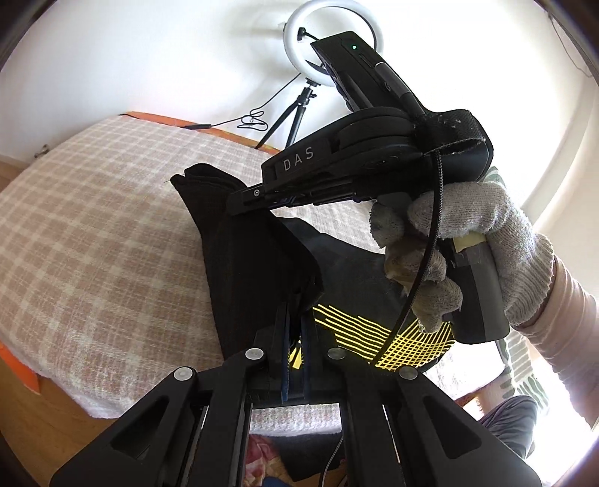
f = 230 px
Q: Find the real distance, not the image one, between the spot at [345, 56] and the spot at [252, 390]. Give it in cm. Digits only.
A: 15.7
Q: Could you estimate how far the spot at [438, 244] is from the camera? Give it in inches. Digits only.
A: 4.1
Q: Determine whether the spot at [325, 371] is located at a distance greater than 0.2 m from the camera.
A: Nope
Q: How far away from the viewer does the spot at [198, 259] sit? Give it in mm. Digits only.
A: 235
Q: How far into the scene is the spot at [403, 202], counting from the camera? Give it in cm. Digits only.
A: 10.9
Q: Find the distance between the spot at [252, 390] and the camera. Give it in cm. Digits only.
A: 6.5
